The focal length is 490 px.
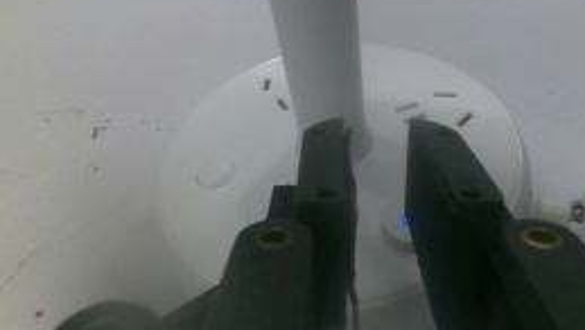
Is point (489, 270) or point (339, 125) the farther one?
point (339, 125)

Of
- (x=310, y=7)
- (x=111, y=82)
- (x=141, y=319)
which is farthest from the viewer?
(x=111, y=82)

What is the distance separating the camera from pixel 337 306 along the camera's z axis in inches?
3.27

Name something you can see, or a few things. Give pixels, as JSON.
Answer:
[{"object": "small blue light", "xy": [405, 222]}]

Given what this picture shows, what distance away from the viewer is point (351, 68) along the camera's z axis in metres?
0.130

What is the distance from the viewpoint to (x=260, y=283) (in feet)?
0.213

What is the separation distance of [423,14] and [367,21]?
0.031 meters

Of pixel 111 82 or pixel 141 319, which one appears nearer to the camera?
pixel 141 319

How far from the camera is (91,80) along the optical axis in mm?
262

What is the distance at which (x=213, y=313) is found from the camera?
0.200 ft

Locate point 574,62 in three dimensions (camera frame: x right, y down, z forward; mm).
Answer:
(131, -47, 214)

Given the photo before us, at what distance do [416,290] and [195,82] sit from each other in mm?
165

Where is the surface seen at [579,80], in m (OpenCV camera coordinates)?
(0.128, -0.037, 0.206)

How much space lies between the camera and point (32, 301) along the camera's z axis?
6.76 inches

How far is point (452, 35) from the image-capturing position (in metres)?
0.243

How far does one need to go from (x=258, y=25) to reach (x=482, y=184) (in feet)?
0.726

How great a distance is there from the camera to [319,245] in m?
0.081

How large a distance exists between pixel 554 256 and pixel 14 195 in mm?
207
